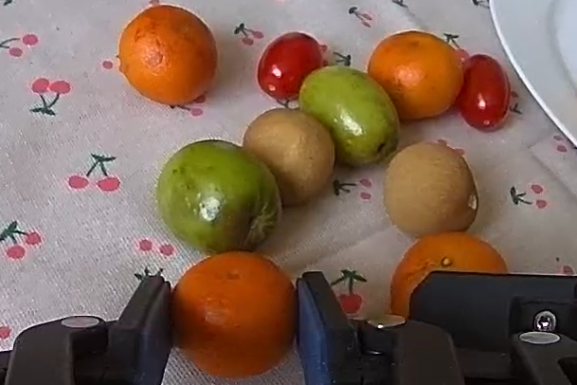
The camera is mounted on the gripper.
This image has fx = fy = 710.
Question: Can the hand, opened 1 cm, get around the green fruit seen at column 219, row 200?
Answer: no

Question: Determine the distance from the green fruit seen at column 219, row 200 to the round orange fruit seen at column 235, row 302.
Answer: 3.6 cm

Question: Tell me the distance between the camera and the green fruit seen at column 219, row 200.
Answer: 17.4 cm

